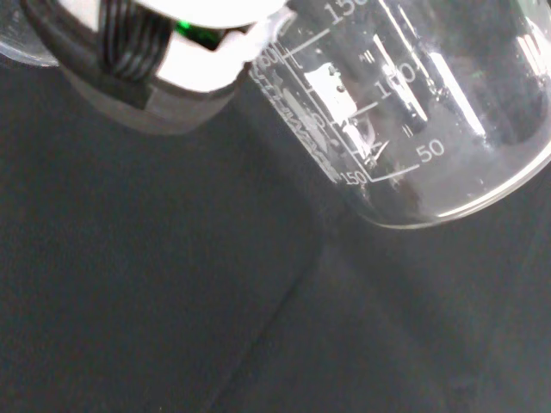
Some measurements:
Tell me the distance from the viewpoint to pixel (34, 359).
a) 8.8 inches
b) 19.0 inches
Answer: a)
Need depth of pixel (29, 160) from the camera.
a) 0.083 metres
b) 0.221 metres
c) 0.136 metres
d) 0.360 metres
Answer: b)
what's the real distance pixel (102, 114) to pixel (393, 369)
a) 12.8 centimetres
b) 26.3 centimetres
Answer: b)
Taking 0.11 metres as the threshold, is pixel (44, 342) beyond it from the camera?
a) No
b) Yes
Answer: b)
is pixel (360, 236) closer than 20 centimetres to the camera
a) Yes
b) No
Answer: b)
